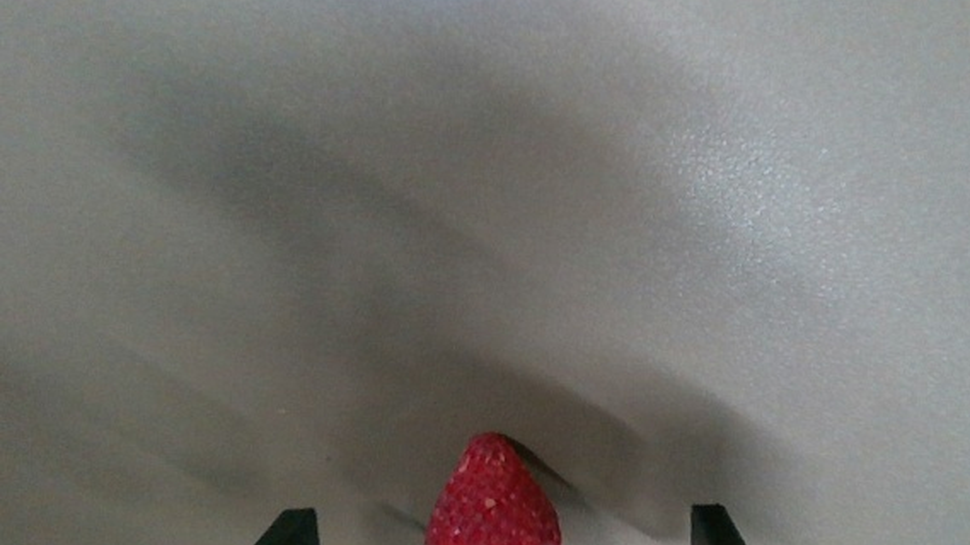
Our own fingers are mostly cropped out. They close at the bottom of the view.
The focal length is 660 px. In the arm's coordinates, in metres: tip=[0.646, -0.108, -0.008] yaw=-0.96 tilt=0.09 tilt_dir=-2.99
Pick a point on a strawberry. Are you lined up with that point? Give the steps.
Strawberry: pixel (495, 528)
Going straight down, the gripper lands at: (506, 523)
Error right in the image ≈ 0.001 m
Error up in the image ≈ 0.015 m
Image right, in the arm's axes = (cos(yaw), sin(yaw)) = (cos(-0.96), sin(-0.96)) = (0.574, -0.819)
Image up, in the arm's axes = (-sin(yaw), cos(yaw)) = (0.819, 0.574)
Move = error right × image right + error up × image up = 0.001 × (0.574, -0.819) + 0.015 × (0.819, 0.574) = (0.013, 0.008) m
New position = tip + move = (0.646, -0.108) + (0.013, 0.008) = (0.659, -0.100) m
Distance to move = √(0.013² + 0.008²) = 0.015 m
Lined up (within 0.02 m)? 0.015 < 0.02, so yes
